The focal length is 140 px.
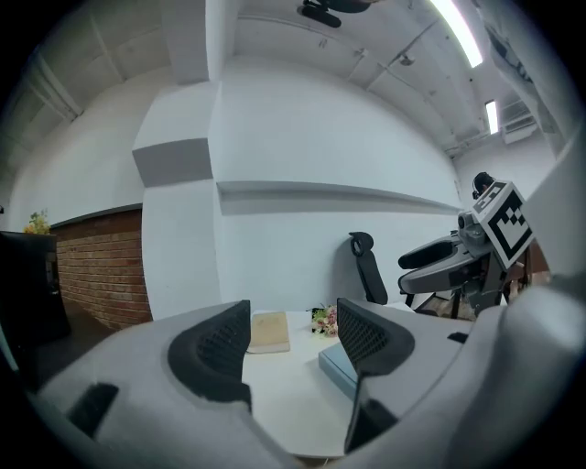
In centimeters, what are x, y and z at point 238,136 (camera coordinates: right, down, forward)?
(-32.4, -59.2, 70.6)

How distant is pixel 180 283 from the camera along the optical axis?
53.4 centimetres

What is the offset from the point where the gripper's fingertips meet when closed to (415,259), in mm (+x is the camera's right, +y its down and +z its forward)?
(203, -8, 77)

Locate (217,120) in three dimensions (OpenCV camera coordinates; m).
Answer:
(-0.414, -0.630, 0.585)

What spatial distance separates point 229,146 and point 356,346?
93.9 cm

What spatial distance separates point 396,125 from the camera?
125.5 cm

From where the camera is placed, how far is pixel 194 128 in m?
0.466

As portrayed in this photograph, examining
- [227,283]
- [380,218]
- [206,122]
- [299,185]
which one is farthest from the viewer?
[380,218]

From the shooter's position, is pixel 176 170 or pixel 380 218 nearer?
pixel 176 170

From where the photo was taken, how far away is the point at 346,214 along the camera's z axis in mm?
1050

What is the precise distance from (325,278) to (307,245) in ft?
0.950

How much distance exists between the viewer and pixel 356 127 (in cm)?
99.5

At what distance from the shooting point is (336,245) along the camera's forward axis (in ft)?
3.295

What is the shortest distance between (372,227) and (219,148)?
1.291 meters

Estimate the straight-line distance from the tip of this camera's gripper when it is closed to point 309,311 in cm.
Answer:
66.1

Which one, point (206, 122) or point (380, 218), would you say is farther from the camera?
point (380, 218)

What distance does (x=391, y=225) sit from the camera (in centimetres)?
119.7

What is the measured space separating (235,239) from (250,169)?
424 mm

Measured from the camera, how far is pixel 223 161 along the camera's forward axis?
0.672m

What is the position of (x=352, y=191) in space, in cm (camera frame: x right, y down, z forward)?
(48.5, -33.2, 103.2)

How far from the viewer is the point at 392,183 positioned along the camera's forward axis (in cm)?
105.5

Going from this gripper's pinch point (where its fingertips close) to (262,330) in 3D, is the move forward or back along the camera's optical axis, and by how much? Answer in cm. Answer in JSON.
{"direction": "forward", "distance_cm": 35.4}

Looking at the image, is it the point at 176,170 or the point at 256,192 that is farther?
the point at 256,192

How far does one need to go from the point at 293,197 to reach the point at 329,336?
825 millimetres

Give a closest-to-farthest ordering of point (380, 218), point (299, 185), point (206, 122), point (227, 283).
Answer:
point (206, 122) → point (227, 283) → point (299, 185) → point (380, 218)

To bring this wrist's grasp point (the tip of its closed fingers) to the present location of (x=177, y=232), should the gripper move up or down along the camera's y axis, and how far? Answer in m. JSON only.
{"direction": "up", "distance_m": 0.058}

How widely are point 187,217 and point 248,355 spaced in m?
0.645
